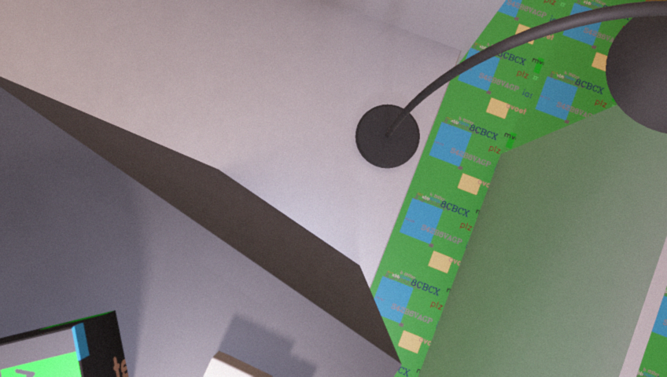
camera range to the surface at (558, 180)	36.3 inches
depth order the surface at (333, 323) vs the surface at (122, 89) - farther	The surface at (122, 89)
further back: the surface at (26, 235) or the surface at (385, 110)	The surface at (385, 110)
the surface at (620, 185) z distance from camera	27.4 inches
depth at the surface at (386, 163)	29.9 inches
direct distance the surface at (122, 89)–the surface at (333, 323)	28.8 inches
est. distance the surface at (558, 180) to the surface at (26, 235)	37.3 inches
